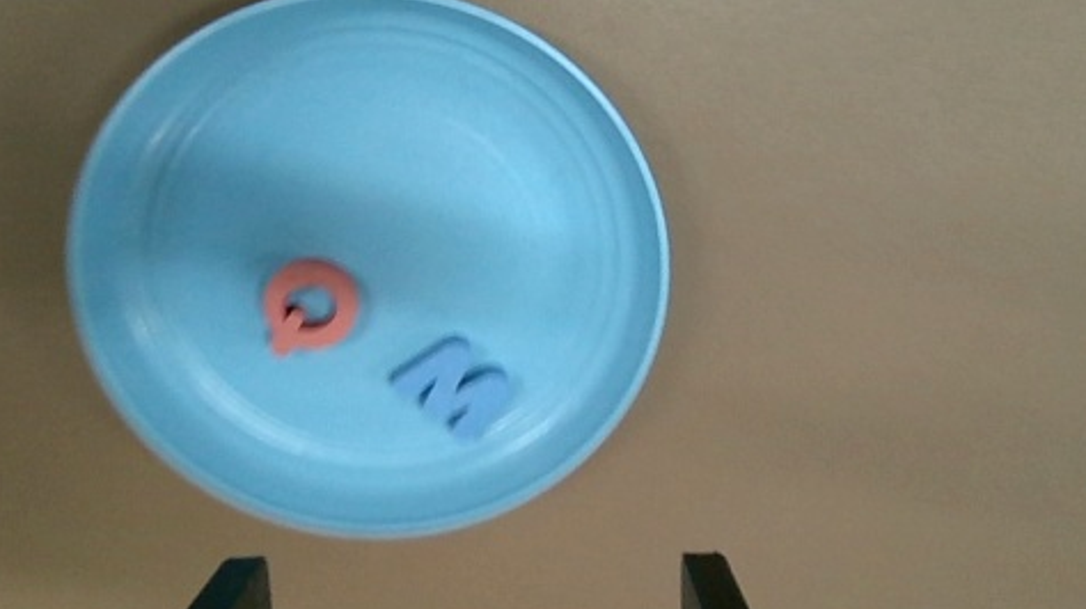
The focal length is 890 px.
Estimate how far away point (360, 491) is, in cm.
33.5
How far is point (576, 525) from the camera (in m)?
0.367
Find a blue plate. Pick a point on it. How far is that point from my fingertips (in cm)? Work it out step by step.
Where the fingertips would meet: at (475, 580), depth ≈ 16.4 cm
Blue plate: at (395, 138), depth ≈ 30.0 cm
Ahead = object depth − fingertip depth = 30.0 − 16.4 = 13.6 cm
Right of the fingertips ≈ -3.6 cm
Down from the fingertips ≈ -10.0 cm
Distance = √(ahead² + right² + down²) = √(13.6² + (-3.6)² + (-10.0)²) = 17.3 cm
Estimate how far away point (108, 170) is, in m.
0.278
